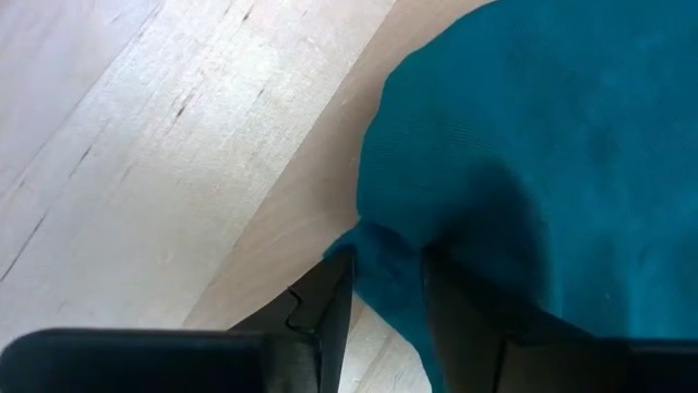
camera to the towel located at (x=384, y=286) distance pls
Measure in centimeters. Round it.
Looks like 10 centimeters.
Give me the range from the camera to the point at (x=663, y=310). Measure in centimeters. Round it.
Its depth is about 12 centimeters.
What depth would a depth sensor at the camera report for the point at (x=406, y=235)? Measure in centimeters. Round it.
It's about 10 centimeters away.
